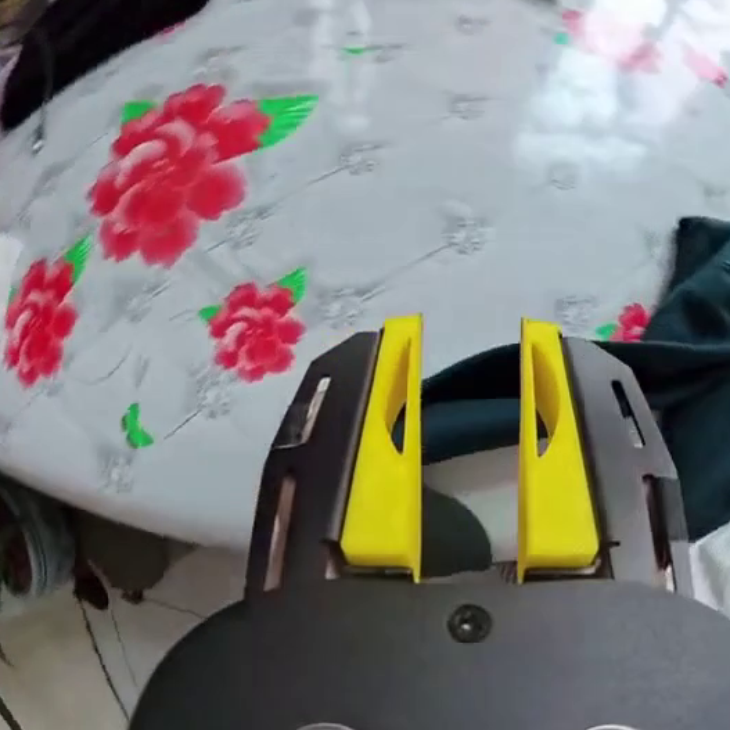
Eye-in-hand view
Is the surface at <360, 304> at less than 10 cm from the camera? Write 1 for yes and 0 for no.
0
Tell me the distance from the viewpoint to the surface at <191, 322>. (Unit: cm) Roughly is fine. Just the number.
31
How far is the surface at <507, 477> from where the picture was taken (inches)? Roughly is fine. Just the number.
10
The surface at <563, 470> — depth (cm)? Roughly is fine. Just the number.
7
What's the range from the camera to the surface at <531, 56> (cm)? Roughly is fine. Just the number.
30
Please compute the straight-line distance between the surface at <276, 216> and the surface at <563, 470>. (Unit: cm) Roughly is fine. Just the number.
30
